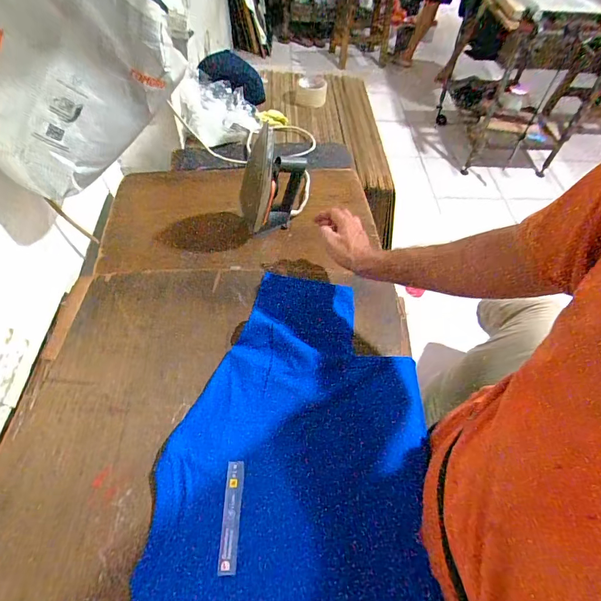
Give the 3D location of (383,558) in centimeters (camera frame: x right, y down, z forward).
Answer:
(10.9, 33.6, 49.4)

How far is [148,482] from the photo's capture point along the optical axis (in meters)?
0.526

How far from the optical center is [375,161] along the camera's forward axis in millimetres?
1016

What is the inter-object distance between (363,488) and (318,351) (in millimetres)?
217

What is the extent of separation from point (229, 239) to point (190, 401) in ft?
1.117

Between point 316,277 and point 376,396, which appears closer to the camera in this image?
point 376,396

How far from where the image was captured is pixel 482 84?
7.382 feet

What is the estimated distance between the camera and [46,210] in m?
0.693

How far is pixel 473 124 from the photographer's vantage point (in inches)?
85.63

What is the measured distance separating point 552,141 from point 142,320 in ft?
8.705

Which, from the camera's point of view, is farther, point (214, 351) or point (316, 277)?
point (316, 277)

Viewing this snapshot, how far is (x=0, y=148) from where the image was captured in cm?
50.6

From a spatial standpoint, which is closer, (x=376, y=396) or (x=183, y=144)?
(x=376, y=396)

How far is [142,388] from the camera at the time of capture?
0.598 metres

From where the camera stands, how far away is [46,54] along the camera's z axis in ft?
1.448

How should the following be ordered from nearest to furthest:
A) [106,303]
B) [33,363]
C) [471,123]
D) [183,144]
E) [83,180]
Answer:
[83,180], [33,363], [106,303], [183,144], [471,123]

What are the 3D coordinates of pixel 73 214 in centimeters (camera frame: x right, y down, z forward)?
(-52.3, -19.9, 87.3)

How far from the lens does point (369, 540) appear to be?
507mm

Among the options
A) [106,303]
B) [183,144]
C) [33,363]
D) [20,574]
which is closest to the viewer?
[20,574]

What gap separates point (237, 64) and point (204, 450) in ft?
3.192

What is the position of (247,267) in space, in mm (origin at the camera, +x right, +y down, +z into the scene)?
(-104, -65, 748)

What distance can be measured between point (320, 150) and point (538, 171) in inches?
79.84

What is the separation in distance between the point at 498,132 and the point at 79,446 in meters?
2.524
